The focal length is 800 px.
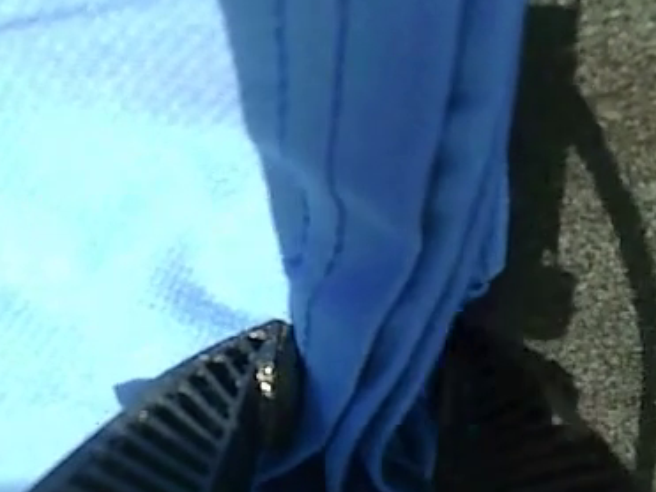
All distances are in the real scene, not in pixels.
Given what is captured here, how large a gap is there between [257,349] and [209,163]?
27 millimetres

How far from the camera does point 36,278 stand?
0.114 meters

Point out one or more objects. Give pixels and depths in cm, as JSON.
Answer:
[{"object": "blue shirt", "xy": [27, 68], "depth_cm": 10.2}]

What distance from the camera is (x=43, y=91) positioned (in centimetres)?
10.3

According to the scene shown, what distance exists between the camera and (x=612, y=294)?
4.06 inches

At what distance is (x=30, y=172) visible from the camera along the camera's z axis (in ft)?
0.354

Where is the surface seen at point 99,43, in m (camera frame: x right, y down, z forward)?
(-0.029, -0.026, 0.101)

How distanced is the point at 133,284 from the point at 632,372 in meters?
0.071

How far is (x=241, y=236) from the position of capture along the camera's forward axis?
112mm

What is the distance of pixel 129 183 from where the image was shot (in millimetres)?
109

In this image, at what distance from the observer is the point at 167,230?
112 mm

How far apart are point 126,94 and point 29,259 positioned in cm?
2.8

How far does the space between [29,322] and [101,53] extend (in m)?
0.041

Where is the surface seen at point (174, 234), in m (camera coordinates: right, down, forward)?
(-0.022, -0.002, 0.112)

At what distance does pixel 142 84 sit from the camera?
0.103 metres
